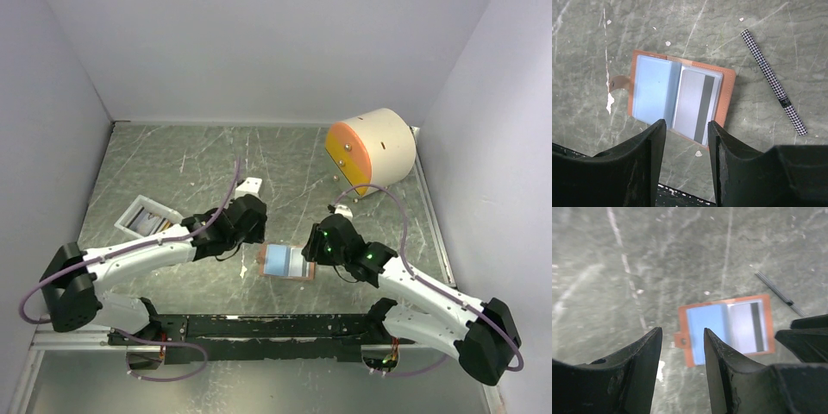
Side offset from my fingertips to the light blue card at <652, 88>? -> Looks like 5.4 centimetres to the left.
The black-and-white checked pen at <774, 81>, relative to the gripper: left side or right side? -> I'd say right.
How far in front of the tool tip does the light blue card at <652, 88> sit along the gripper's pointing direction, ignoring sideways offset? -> Around 8.3 centimetres to go.
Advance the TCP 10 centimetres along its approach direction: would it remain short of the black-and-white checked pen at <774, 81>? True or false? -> false
